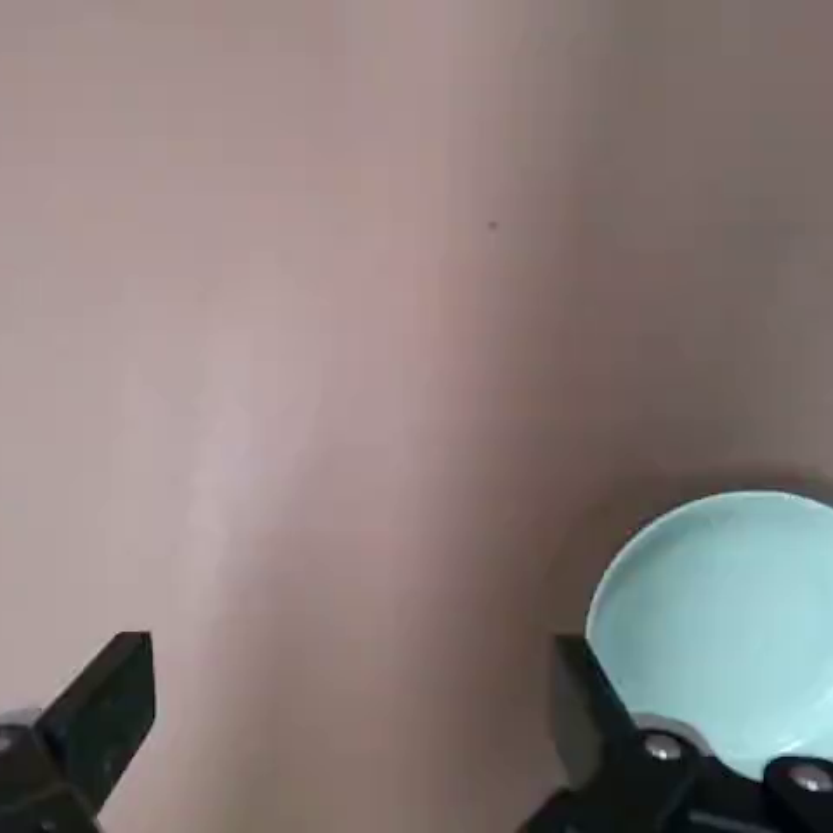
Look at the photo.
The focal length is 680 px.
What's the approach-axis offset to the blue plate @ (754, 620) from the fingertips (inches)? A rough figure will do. Around 11 inches
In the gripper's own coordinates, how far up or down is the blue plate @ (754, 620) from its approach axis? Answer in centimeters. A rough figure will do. Down by 11 centimeters
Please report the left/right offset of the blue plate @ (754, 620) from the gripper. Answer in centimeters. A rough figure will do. Right by 24 centimeters
